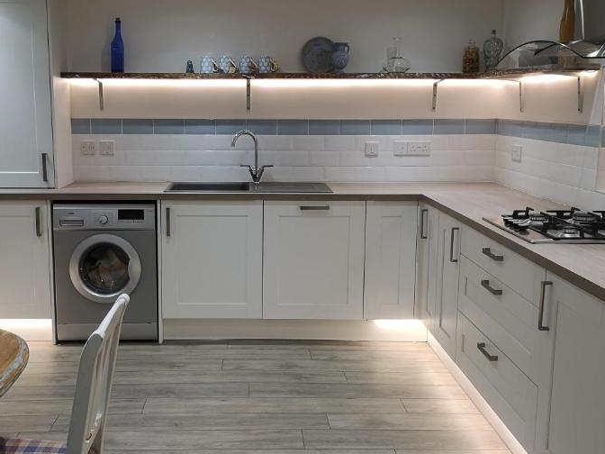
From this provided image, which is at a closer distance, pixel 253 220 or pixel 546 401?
pixel 546 401

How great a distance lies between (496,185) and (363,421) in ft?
6.95

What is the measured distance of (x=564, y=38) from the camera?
3.52 meters

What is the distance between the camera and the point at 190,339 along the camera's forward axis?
4.45 meters

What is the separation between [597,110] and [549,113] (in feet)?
2.14

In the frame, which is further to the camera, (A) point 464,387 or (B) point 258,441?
(A) point 464,387

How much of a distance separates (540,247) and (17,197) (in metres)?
2.96

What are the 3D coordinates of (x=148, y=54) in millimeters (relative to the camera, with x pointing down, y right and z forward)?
(-1132, -1008, 4636)

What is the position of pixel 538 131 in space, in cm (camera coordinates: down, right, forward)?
(-55, 135, 425)

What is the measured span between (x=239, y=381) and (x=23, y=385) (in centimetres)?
114

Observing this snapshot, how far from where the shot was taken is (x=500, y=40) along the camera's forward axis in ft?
15.1

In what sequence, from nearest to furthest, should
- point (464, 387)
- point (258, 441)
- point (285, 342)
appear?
point (258, 441)
point (464, 387)
point (285, 342)

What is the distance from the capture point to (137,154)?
474 cm

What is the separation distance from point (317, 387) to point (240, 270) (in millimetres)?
925

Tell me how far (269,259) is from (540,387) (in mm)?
2025

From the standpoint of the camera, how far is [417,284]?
4383 millimetres

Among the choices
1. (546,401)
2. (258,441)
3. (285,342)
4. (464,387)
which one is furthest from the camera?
(285,342)

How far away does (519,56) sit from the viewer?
3.18 meters

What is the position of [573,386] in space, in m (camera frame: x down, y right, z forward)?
(0.51, 0.87, 2.38)

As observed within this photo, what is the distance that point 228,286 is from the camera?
14.3 ft

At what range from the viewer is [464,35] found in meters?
4.78

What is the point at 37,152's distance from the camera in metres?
4.28

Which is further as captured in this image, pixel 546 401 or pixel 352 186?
pixel 352 186
